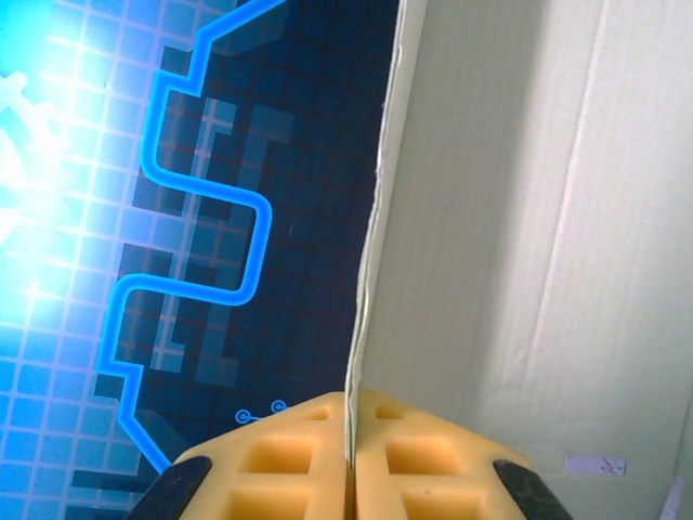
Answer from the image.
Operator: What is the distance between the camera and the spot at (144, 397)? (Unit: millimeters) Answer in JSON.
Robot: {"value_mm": 478}
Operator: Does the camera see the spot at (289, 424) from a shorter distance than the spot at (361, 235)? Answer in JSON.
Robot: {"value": true}
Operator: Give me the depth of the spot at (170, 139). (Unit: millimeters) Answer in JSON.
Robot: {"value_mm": 457}
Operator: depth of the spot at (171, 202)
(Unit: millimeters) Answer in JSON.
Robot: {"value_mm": 463}
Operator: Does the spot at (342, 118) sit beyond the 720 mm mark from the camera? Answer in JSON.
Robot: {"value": false}
